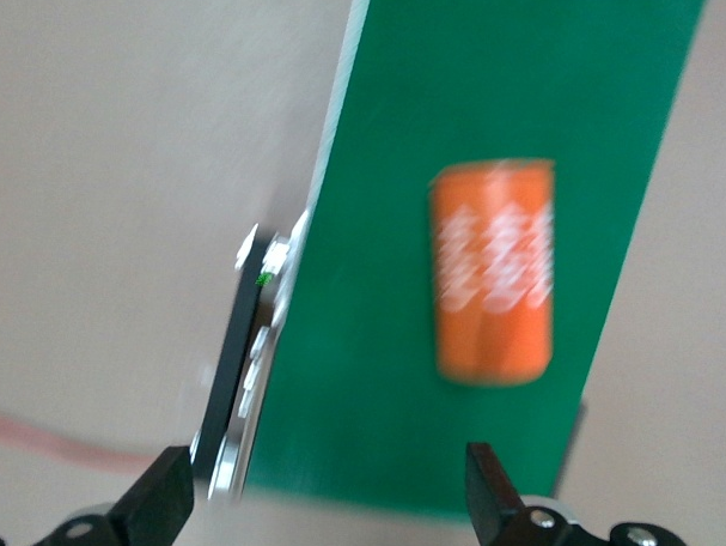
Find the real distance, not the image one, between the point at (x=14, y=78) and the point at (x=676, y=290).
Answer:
16.1 in
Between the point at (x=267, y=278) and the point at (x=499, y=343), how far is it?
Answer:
4.5 in
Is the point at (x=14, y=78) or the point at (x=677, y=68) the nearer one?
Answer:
The point at (x=677, y=68)
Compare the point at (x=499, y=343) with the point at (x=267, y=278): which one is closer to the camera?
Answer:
The point at (x=499, y=343)
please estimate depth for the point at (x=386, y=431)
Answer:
8.5 in
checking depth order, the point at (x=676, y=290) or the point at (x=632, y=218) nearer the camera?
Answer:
The point at (x=632, y=218)
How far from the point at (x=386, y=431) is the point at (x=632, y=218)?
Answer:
5.9 in
